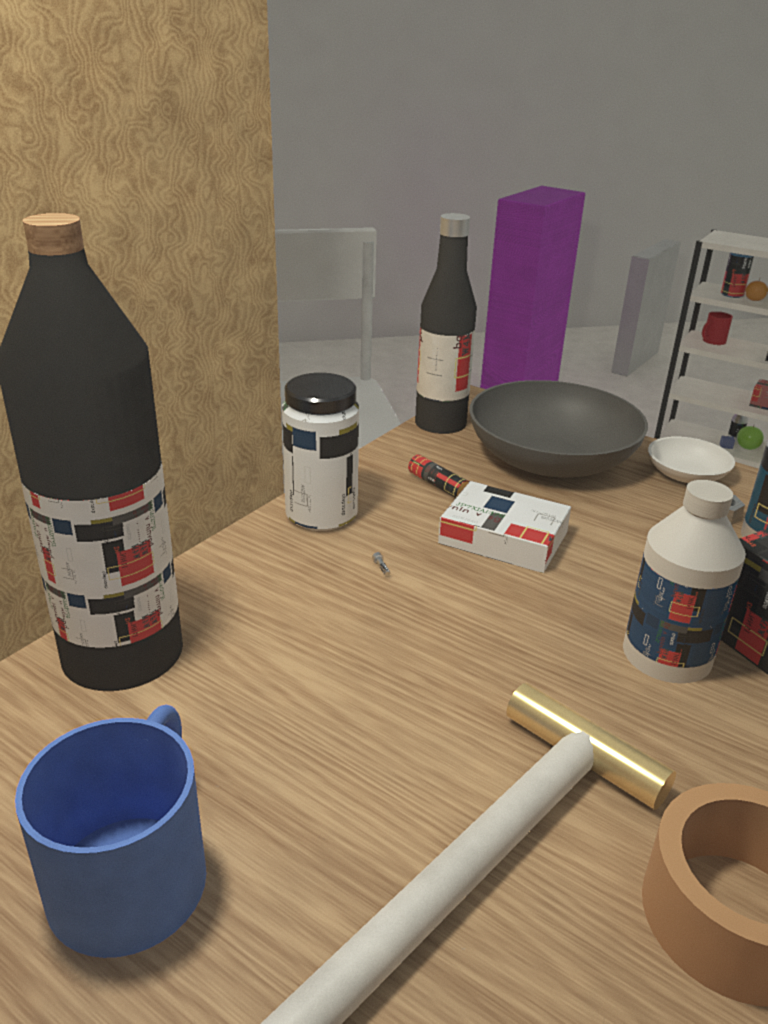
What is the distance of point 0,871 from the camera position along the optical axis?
47.8 cm

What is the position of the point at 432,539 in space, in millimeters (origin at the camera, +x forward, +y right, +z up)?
(782, 44, -25)

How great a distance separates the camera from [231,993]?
1.393 ft

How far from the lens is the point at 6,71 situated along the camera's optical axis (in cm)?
82.1

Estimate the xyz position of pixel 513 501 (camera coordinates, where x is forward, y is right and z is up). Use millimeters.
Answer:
(788, 119, 10)

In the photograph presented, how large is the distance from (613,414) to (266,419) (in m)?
0.566

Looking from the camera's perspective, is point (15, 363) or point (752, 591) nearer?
point (15, 363)

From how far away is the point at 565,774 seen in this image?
521 millimetres

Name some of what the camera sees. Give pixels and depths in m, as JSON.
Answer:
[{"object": "jar", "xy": [320, 450], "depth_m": 0.739}, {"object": "mug", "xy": [109, 806], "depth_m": 0.496}]

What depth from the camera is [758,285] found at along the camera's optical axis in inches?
95.10

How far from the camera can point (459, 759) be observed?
559mm

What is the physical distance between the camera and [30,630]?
1.067 meters

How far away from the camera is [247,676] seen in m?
0.620

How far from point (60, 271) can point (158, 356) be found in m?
0.627

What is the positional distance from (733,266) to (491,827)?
232.9 cm

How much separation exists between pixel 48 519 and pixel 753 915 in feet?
1.534

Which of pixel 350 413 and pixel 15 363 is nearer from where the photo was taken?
pixel 15 363

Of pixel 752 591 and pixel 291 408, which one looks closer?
pixel 752 591
